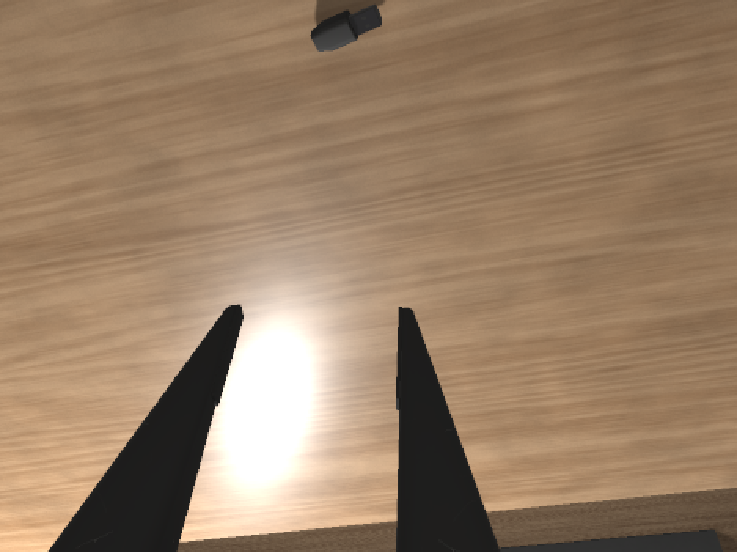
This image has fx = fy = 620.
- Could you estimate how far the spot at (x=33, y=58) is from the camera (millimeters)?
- Roughly 286 millimeters.
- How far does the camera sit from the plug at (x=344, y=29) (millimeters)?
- The camera is 256 millimeters from the plug at (x=344, y=29).
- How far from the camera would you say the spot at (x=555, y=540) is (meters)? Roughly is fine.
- Roughly 2.29 meters.
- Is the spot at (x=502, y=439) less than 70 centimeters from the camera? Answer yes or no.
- yes
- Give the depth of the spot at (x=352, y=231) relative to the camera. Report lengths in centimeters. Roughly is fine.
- I'd say 35 centimeters.
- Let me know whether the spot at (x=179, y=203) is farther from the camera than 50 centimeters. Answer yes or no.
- no
